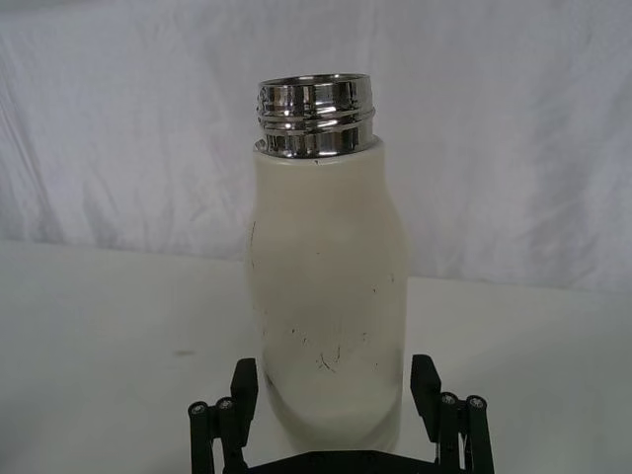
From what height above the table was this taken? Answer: 9.4 in
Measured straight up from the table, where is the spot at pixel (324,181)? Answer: 7.9 in
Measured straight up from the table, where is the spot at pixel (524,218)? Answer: 1.9 in
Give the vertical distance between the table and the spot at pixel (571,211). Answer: 2.3 in
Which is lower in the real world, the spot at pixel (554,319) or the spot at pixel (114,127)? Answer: the spot at pixel (554,319)
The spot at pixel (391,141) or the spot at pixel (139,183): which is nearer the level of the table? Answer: the spot at pixel (139,183)
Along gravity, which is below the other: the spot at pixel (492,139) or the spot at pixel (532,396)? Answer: the spot at pixel (532,396)
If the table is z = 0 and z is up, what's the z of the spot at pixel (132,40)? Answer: 10.2 in
